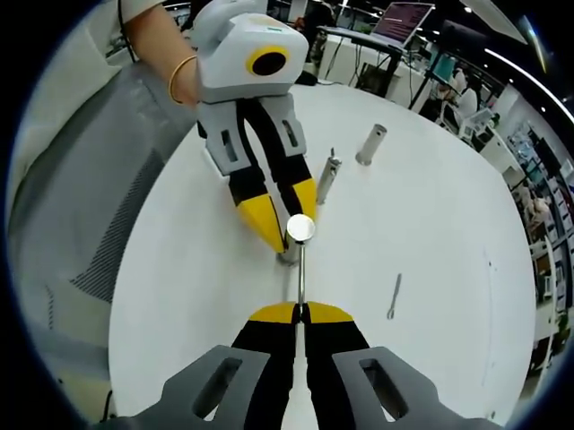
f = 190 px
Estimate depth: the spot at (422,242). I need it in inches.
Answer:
Depth: 8.4 inches.
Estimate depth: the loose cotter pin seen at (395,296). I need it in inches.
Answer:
Depth: 6.9 inches.
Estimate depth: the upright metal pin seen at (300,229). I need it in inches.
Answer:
Depth: 4.9 inches.
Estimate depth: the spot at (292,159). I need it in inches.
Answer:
Depth: 5.7 inches.
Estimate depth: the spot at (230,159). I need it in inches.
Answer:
Depth: 4.8 inches.
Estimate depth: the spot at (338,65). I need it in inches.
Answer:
Depth: 54.9 inches.
